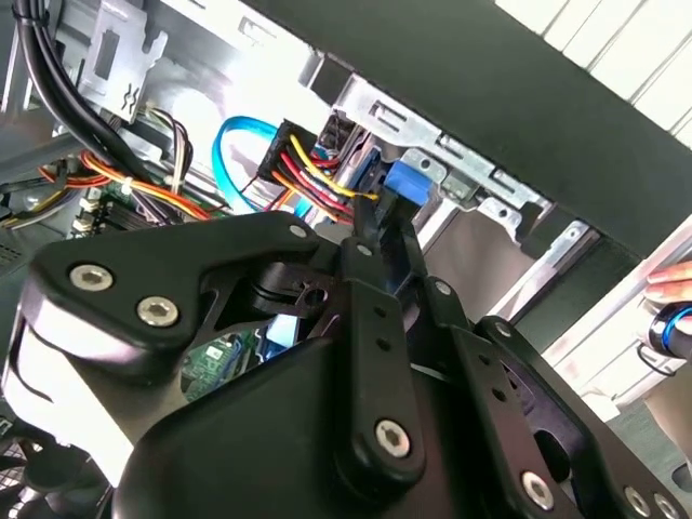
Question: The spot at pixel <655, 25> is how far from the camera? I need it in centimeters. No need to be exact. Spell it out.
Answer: twenty-seven centimetres

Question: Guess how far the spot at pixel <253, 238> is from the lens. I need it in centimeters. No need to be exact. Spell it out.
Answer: ten centimetres

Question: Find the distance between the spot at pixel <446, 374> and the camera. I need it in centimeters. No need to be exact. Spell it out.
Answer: ten centimetres

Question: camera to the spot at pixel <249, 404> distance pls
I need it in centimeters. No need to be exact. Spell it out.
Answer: seven centimetres

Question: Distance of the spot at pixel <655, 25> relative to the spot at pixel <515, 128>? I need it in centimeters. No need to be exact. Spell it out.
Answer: twenty-two centimetres

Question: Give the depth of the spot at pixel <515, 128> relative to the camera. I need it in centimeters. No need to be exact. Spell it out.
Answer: thirteen centimetres

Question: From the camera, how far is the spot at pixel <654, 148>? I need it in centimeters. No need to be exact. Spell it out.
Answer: thirteen centimetres

